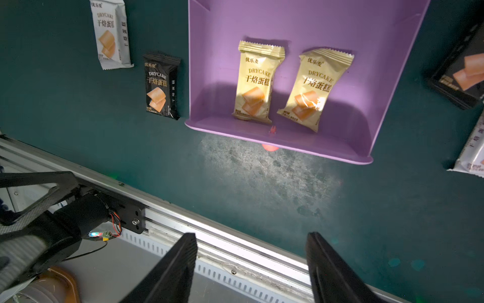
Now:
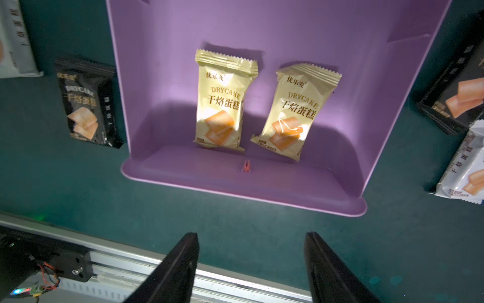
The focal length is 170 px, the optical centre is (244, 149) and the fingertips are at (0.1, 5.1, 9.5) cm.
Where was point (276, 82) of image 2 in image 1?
[299, 63]
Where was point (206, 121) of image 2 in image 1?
[243, 96]
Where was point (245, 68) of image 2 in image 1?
[275, 53]
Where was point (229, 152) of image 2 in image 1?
[259, 123]
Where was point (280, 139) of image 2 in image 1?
[301, 111]
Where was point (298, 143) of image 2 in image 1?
[316, 114]
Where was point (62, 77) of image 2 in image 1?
[147, 66]
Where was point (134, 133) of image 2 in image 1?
[193, 102]
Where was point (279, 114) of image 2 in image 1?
[301, 88]
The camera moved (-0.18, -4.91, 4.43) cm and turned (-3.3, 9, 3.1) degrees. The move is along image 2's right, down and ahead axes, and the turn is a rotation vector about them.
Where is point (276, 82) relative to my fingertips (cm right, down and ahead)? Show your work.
Match in image 1: (299, 63)
Lens distortion: small, but non-square pixels can throw off triangulation
Estimated depth ≈ 16.3 cm
Right of the camera ≈ 3.1 cm
Down from the camera ≈ -6.0 cm
Offset = (right, down, depth) - fingertips = (3.1, -6.0, 16.3) - (0.1, 5.1, 9.5) = (3.0, -11.1, 6.8) cm
Would closing now pinch that exact spot? no
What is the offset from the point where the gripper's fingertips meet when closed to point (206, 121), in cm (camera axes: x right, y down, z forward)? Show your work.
Match in image 1: (243, 96)
Lens distortion: small, but non-square pixels can throw off triangulation
Estimated depth ≈ 16.3 cm
Right of the camera ≈ -3.7 cm
Down from the camera ≈ -2.5 cm
Offset = (right, down, depth) - fingertips = (-3.7, -2.5, 16.3) - (0.1, 5.1, 9.5) = (-3.8, -7.6, 6.8) cm
Would closing now pinch that exact spot? no
